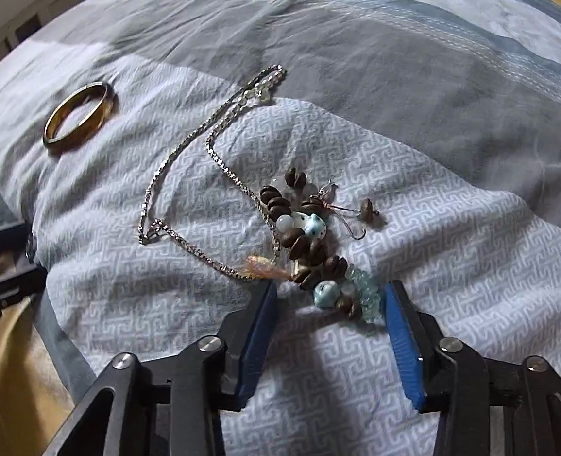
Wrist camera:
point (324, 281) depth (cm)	11.7
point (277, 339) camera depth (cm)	11.1
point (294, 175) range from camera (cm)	14.2
